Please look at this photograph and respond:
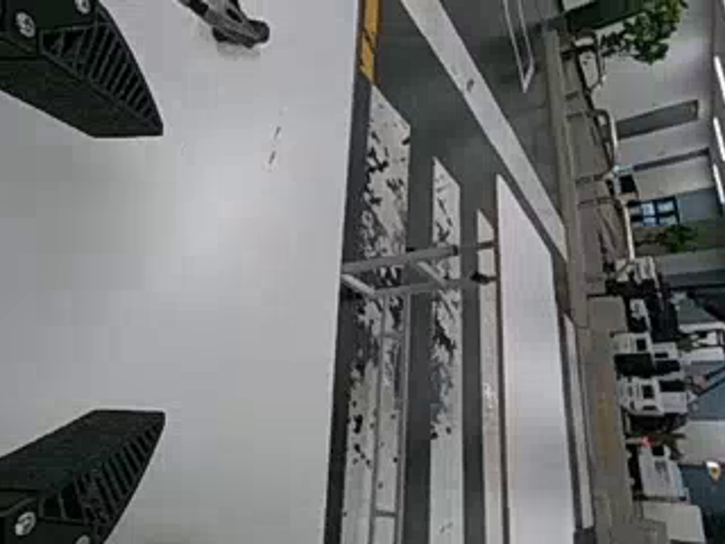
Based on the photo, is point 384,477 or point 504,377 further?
point 384,477

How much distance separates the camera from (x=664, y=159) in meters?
10.33

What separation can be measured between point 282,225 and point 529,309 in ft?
3.40

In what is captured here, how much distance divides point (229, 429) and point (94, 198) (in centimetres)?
22.5

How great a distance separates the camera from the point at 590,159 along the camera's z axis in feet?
25.66

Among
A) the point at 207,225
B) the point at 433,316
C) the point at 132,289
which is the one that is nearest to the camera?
the point at 132,289

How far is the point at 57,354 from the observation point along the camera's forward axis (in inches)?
12.58

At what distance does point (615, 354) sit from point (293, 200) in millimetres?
8864

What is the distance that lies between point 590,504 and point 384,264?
528.5cm

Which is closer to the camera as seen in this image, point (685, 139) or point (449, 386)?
point (449, 386)

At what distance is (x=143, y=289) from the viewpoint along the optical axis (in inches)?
15.06

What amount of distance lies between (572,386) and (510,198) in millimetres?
4728

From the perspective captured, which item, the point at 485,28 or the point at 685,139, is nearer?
the point at 485,28

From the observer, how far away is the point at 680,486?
7902 millimetres

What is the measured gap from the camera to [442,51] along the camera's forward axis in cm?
343.4

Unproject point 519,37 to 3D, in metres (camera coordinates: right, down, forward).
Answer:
(1.871, -2.803, 5.908)

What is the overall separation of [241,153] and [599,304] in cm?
646.2

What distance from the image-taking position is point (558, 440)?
145.0 centimetres

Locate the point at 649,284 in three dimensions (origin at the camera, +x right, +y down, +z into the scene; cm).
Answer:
(461.7, 20.1, 809.7)

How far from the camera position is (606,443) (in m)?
6.19

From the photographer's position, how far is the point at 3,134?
12.20 inches

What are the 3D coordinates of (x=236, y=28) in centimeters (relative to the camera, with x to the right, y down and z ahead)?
(-12.8, -24.8, 49.2)

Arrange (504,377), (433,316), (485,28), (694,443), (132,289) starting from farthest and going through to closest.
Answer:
(694,443) → (485,28) → (433,316) → (504,377) → (132,289)
